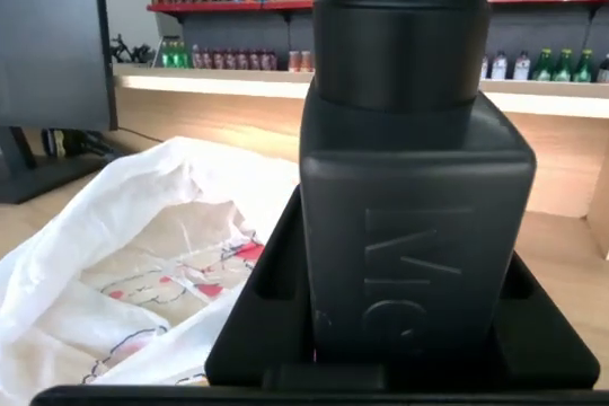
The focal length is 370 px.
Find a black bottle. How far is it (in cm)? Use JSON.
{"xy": [418, 159], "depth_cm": 5.4}
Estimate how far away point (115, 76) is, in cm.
58.0
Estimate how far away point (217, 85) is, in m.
0.523
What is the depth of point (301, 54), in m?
1.902
